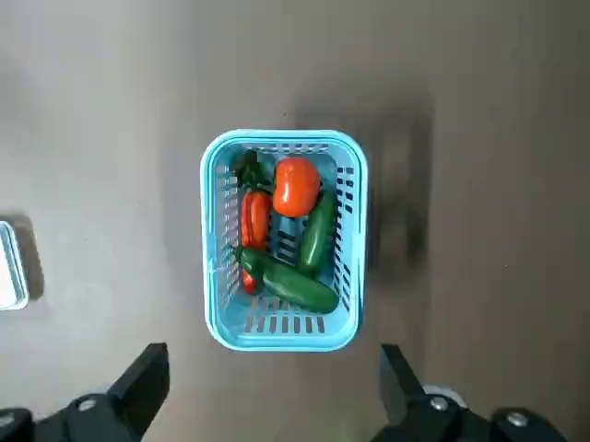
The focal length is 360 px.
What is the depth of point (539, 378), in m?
0.632
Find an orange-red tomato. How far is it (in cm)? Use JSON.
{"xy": [295, 187], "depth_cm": 50.0}
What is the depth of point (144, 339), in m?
0.614
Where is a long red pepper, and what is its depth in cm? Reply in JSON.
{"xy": [255, 220], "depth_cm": 54.1}
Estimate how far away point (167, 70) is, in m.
0.542
